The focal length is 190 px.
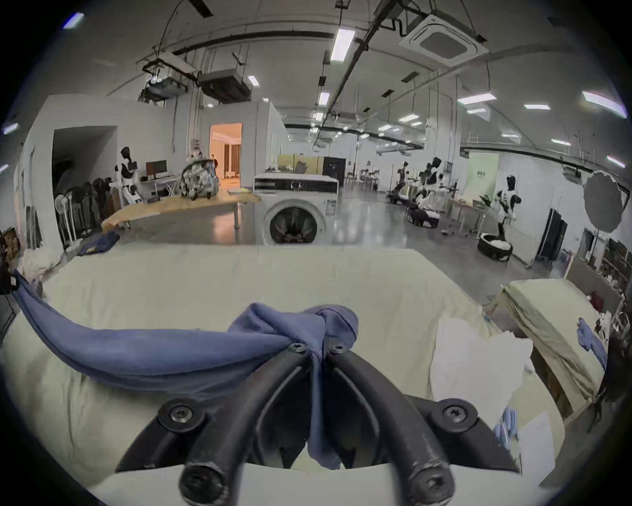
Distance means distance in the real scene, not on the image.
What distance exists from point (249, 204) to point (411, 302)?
117.3 cm

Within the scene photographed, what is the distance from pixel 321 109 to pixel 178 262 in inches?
316.53

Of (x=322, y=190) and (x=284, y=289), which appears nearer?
(x=284, y=289)

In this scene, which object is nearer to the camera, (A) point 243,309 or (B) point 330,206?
(A) point 243,309

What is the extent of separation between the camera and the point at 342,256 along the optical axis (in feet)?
2.623

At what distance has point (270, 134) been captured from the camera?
17.928 ft

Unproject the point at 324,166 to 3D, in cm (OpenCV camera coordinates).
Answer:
(33.3, -362.5, 746.5)

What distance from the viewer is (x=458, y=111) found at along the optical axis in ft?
13.199

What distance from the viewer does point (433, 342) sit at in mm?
386

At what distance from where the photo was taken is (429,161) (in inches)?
203.04

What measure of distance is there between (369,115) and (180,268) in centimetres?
862.1

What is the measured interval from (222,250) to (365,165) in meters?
7.490

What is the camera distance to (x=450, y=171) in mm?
4944

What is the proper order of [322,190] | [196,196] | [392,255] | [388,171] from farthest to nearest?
[388,171]
[322,190]
[196,196]
[392,255]

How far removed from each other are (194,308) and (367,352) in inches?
17.87

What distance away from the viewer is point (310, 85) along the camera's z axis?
5310 millimetres

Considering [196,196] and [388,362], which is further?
[196,196]

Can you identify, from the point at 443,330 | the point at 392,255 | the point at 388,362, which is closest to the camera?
the point at 388,362

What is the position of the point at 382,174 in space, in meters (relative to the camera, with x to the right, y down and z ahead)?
(2.588, -3.055, 6.802)

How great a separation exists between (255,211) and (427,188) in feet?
12.378

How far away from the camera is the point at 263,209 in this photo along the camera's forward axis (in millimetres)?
1292

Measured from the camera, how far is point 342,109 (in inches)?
249.91

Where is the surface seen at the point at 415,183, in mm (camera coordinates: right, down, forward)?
(3412, -2382, 5720)
